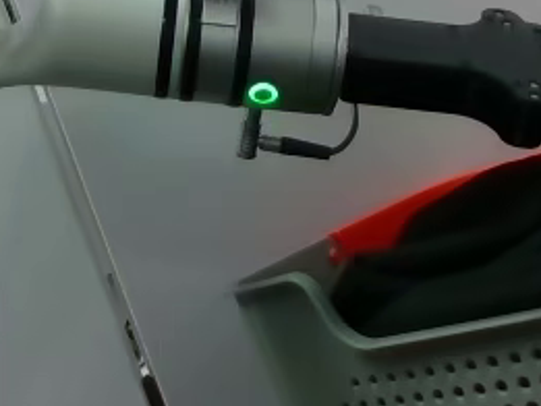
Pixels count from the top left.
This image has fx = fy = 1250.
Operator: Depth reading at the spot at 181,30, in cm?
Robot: I'd estimate 57.3 cm.
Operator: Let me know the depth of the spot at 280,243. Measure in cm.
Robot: Maybe 77.4 cm.
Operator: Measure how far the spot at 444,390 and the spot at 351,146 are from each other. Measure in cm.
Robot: Around 23.6 cm.
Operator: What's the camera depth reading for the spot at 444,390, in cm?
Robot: Looks like 58.4 cm.
